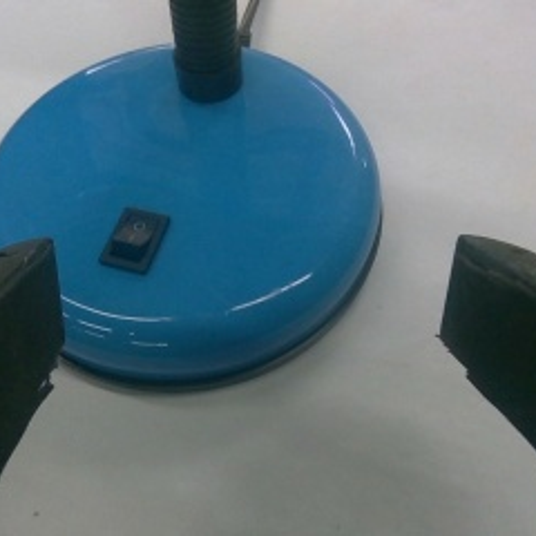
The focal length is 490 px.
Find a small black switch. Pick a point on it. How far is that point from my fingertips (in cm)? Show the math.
Where the fingertips would meet: at (256, 295), depth ≈ 11.2 cm
Small black switch: at (130, 246), depth ≈ 14.1 cm
Forward = object depth − fingertip depth = 14.1 − 11.2 = 2.9 cm
Right of the fingertips ≈ -3.4 cm
Down from the fingertips ≈ -1.3 cm
Straight-line distance = √(forward² + right² + down²) = √(2.9² + (-3.4)² + (-1.3)²) = 4.7 cm
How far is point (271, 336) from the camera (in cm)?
13.8
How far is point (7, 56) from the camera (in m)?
0.23
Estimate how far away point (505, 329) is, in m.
0.08
